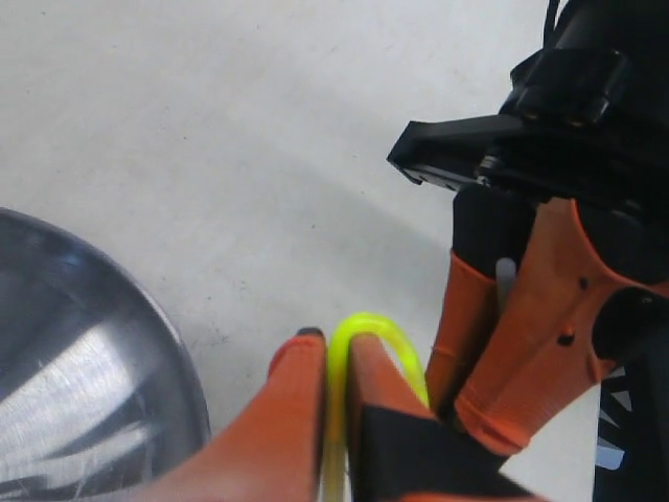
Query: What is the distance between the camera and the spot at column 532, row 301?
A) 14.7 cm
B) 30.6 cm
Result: A
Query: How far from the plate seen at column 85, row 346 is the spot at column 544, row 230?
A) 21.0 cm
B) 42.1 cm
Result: A
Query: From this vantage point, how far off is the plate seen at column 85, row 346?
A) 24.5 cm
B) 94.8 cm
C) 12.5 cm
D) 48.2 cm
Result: A
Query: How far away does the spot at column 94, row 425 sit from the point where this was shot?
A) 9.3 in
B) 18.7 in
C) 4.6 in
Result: A
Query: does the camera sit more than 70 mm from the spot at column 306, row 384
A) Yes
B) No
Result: A
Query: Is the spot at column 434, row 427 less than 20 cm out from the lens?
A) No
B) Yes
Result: B
